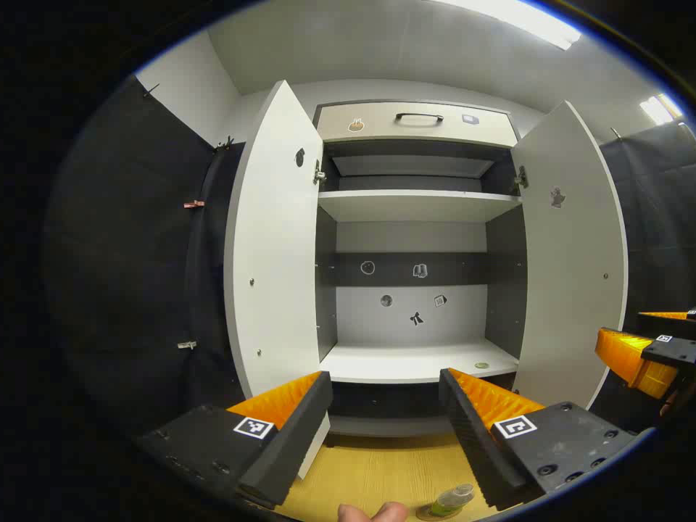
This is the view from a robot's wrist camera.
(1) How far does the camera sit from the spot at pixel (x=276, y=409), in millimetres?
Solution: 95 millimetres
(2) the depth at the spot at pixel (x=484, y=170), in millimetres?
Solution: 582 millimetres
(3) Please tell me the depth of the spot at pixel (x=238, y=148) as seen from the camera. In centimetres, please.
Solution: 103.7 centimetres
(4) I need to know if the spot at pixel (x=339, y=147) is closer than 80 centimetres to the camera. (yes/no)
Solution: Yes
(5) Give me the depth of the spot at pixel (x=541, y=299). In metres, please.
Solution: 0.334 metres
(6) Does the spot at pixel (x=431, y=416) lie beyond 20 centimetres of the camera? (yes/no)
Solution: Yes
